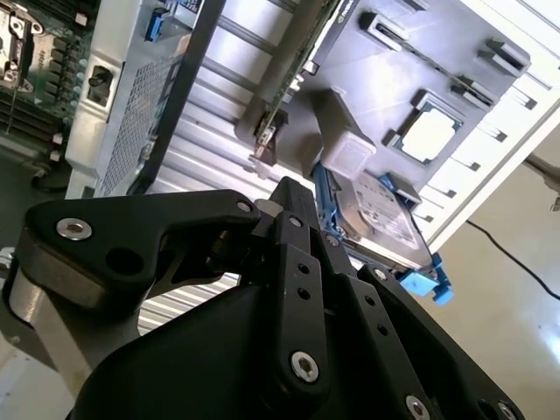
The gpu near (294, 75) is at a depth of 10.3 inches.
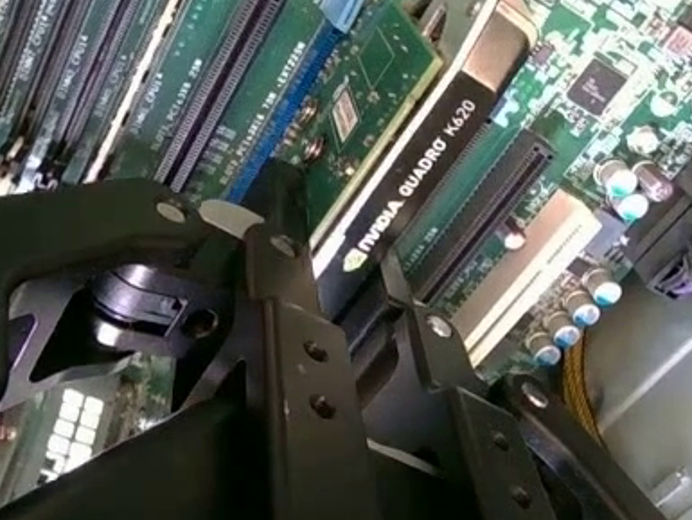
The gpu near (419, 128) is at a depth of 4.7 inches.
